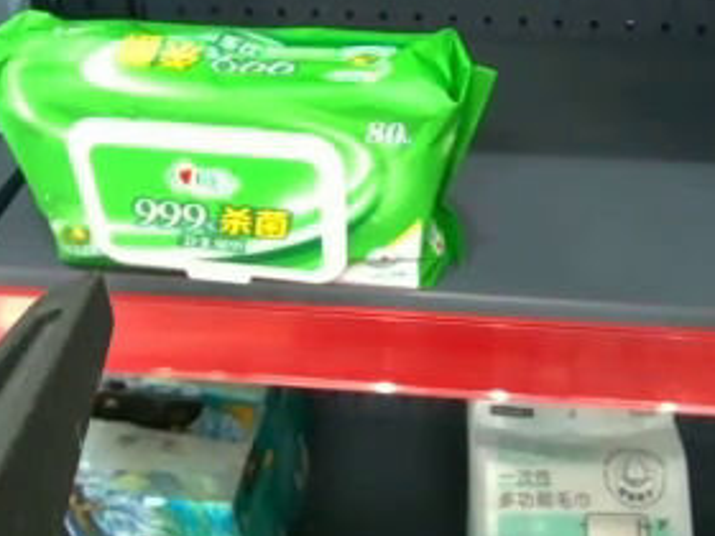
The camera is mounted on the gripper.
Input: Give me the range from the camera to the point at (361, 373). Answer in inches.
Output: About 15.1 inches.
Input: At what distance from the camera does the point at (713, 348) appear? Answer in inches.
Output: About 14.5 inches.
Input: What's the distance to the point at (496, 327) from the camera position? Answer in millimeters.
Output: About 373 millimeters.
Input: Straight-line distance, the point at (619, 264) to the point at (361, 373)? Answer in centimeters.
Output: About 13.4 centimeters.
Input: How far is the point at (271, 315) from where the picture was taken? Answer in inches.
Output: About 15.0 inches.
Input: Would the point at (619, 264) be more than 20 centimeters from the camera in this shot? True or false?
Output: True.
